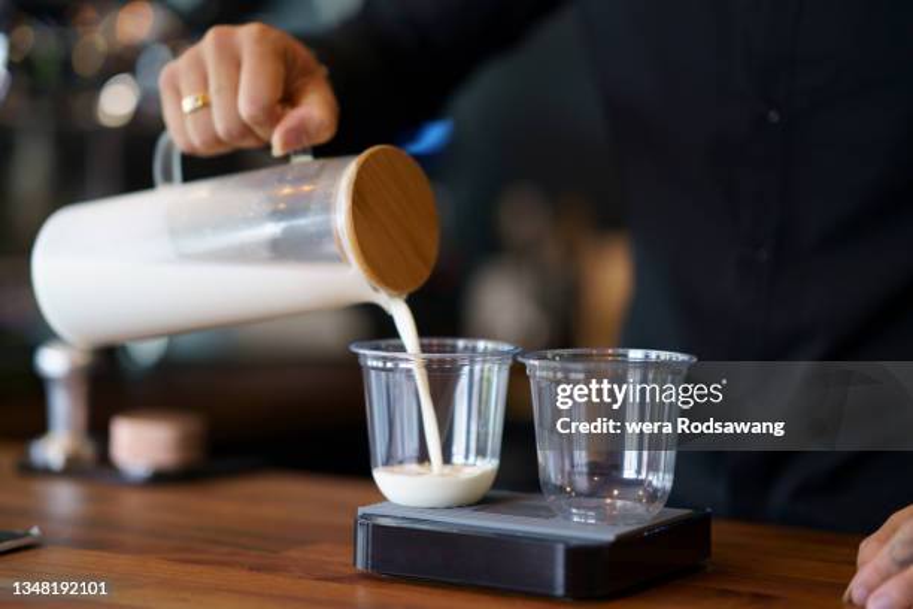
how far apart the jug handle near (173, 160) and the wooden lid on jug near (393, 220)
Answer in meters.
0.19 metres
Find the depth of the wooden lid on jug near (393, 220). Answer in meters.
1.15 metres
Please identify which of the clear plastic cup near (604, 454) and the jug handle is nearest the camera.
the clear plastic cup
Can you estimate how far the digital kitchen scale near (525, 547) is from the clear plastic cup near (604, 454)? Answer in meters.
0.06 metres
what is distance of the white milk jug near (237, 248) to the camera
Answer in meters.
1.19 metres
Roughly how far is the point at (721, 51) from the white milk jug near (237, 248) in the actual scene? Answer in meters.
0.40 metres
